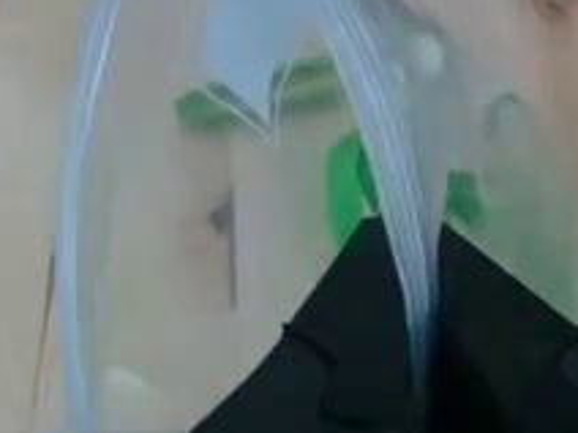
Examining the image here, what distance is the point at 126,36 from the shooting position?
0.948ft

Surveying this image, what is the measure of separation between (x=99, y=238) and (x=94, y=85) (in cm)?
5.1

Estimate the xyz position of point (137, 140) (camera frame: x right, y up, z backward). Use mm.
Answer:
(-46, 24, -273)

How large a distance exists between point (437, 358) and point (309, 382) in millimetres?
20

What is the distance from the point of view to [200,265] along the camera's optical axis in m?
0.251

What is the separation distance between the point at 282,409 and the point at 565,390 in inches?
0.83

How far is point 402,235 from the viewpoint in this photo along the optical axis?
8.9 cm

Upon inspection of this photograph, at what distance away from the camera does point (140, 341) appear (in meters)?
0.246

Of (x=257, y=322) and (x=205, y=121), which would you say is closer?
(x=257, y=322)

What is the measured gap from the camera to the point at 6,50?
0.991 feet

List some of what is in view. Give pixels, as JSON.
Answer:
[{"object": "clear bag", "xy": [260, 34]}]

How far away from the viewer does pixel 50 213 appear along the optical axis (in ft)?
0.884

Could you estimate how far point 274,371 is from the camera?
0.070 metres

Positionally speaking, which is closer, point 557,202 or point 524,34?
point 557,202

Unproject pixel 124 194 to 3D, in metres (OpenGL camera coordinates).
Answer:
(-0.049, 0.007, -0.267)

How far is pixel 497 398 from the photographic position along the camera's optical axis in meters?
0.069

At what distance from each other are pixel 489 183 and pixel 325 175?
0.046m
